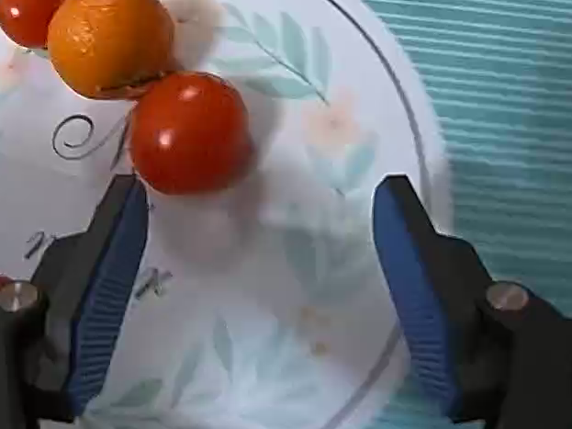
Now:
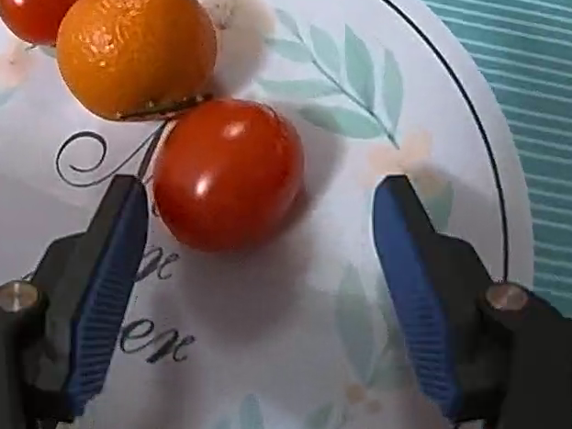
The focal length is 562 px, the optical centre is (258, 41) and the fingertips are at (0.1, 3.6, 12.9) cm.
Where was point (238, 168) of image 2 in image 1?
[196, 126]
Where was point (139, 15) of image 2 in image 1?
[110, 10]
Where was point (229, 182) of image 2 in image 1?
[189, 137]
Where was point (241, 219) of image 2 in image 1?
[201, 167]
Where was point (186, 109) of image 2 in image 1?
[152, 83]
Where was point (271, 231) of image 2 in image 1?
[227, 177]
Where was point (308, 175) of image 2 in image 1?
[255, 131]
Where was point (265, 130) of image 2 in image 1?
[216, 94]
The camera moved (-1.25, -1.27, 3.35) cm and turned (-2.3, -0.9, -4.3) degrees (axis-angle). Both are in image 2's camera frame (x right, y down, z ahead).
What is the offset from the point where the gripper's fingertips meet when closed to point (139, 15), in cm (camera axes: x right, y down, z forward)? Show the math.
Match in image 1: (110, 10)
Lens distortion: small
Without the rotation = (110, 10) rotated by (2.3, 0.9, 4.3) degrees = (122, -23)
Shift in y = -23 - 15 = -38 px
Pixels from centre = -23 - 41 = -64 px
Depth = (focal length · move down - pixels from centre · move ahead) / shift = (562 · (-1.27) - (-64) · 3.35) / (-38) = (-713.74 - (-214.4)) / (-38) = -499.34 / (-38) = 13.1 cm
Right of the camera = (x - centre x) · depth / focal length = (139 - 258) · 13.1 / 562 = -2.8 cm
Down from the camera = (y - centre y) · depth / focal length = (15 - 41) · 13.1 / 562 = -0.6 cm
Offset = (right, down, depth) - fingertips = (-2.8, -0.6, 13.1) - (0.1, 3.6, 12.9) = (-2.9, -4.2, 0.2) cm
Between the fingers? no
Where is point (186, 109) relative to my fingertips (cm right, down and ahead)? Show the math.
Match in image 1: (152, 83)
Lens distortion: small
Without the rotation = (152, 83) rotated by (2.3, 0.9, 4.3) degrees = (159, 53)
Shift in y = 53 - 109 = -56 px
Pixels from centre = 53 - 41 = 12 px
Depth = (focal length · move down - pixels from centre · move ahead) / shift = (562 · (-1.27) - 12 · 3.35) / (-56) = (-713.74 - 40.2) / (-56) = -753.94 / (-56) = 13.5 cm
Right of the camera = (x - centre x) · depth / focal length = (186 - 258) · 13.5 / 562 = -1.7 cm
Down from the camera = (y - centre y) · depth / focal length = (109 - 41) · 13.5 / 562 = 1.6 cm
Offset = (right, down, depth) - fingertips = (-1.7, 1.6, 13.5) - (0.1, 3.6, 12.9) = (-1.8, -2.0, 0.6) cm
Between the fingers? maybe
